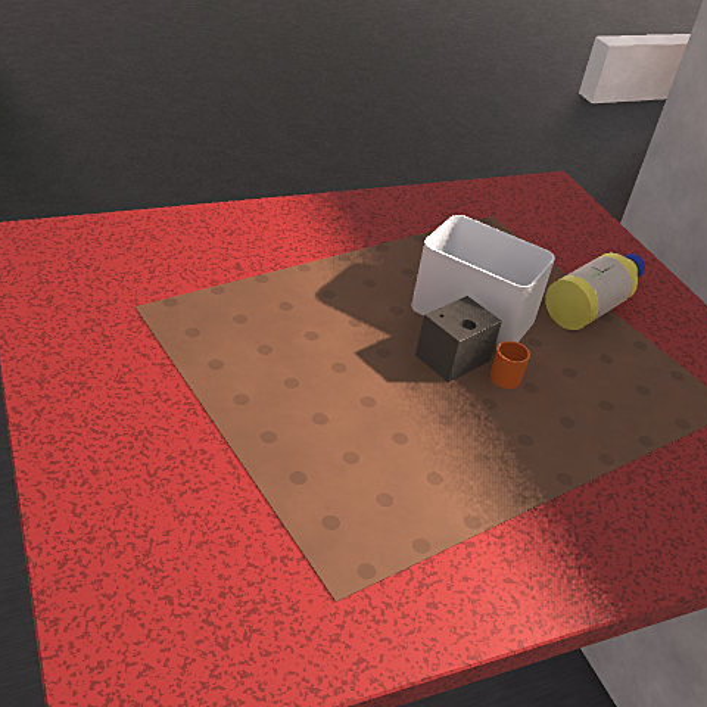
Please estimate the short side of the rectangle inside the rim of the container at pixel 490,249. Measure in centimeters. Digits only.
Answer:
8.1
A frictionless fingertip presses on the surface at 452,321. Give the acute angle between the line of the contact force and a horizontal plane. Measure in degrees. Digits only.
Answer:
89
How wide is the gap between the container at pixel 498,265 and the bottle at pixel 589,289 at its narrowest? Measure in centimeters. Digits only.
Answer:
1.2
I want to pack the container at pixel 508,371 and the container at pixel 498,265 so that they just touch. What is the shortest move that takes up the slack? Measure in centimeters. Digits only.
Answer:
2.7
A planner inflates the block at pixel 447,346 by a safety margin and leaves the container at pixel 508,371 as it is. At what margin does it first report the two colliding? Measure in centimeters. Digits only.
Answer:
1.1
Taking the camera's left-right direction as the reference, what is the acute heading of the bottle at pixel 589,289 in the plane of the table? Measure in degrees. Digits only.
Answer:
44
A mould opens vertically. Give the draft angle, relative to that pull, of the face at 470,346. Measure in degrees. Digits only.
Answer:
0
